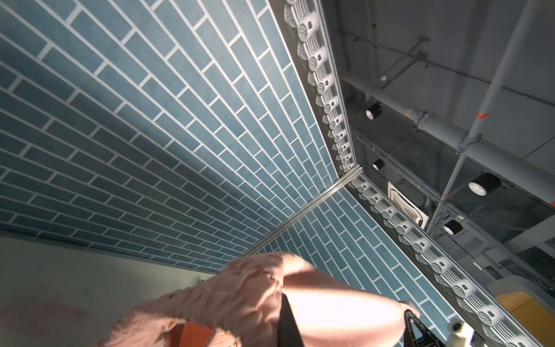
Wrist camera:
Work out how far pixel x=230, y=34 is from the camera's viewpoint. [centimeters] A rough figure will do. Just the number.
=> 41
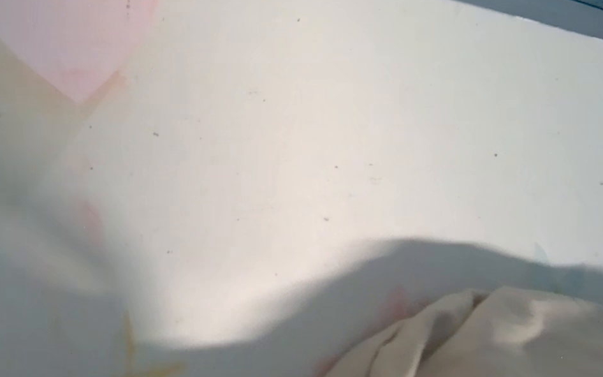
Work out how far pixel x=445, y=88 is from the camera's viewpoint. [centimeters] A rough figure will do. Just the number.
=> 20
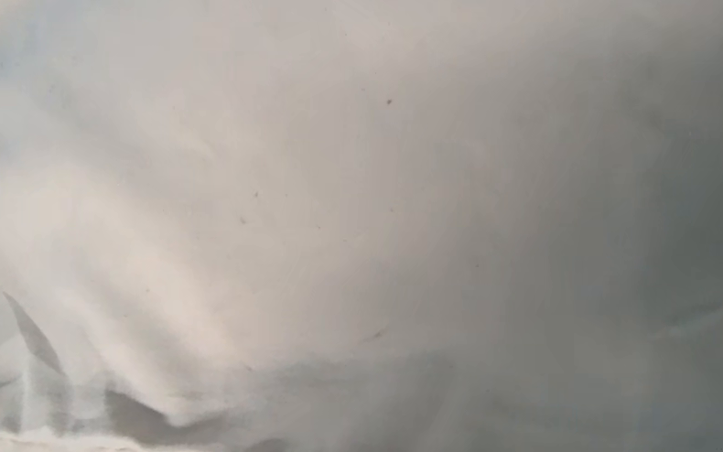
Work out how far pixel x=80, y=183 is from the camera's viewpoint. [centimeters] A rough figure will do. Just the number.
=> 21
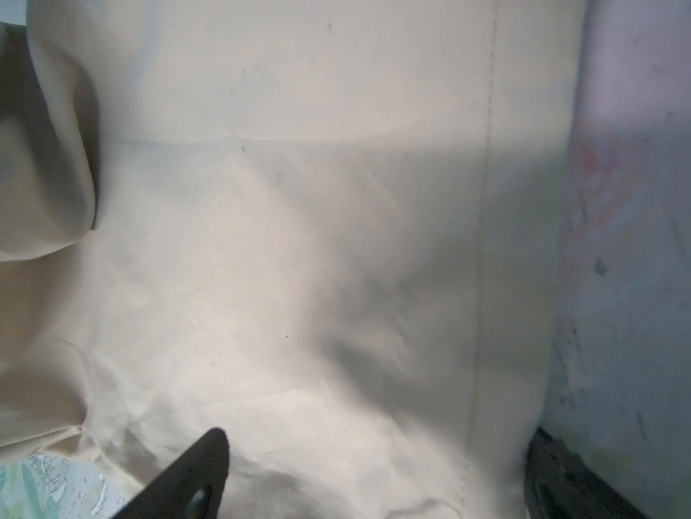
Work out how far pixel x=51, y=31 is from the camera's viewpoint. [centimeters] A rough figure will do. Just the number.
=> 18
